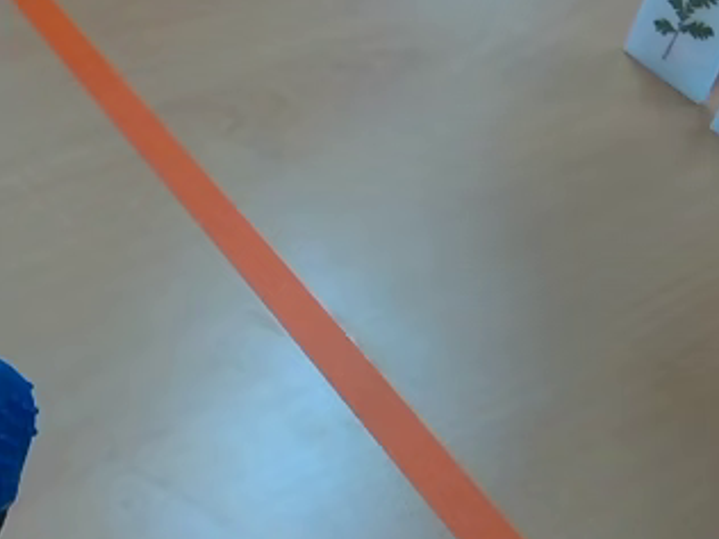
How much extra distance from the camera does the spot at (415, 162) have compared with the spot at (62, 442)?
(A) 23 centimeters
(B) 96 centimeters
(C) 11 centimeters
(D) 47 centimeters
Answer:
C
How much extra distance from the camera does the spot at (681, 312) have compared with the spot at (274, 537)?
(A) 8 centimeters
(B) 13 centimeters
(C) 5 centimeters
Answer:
A
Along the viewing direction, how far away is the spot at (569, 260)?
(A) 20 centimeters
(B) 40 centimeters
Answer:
B
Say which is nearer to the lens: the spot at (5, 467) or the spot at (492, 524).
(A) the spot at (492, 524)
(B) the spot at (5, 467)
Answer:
B
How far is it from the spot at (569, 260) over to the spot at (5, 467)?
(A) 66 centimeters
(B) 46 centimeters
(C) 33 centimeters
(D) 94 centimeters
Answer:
C
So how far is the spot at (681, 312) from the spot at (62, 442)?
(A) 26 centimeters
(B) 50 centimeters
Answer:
A
